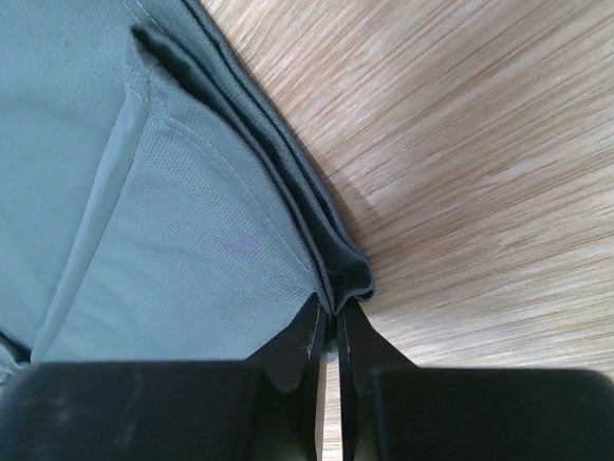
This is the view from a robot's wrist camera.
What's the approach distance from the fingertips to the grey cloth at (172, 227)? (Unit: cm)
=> ~3.7 cm.
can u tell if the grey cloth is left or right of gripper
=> Left.
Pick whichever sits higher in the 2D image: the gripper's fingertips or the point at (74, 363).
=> The gripper's fingertips.
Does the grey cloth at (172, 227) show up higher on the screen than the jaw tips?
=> Yes.
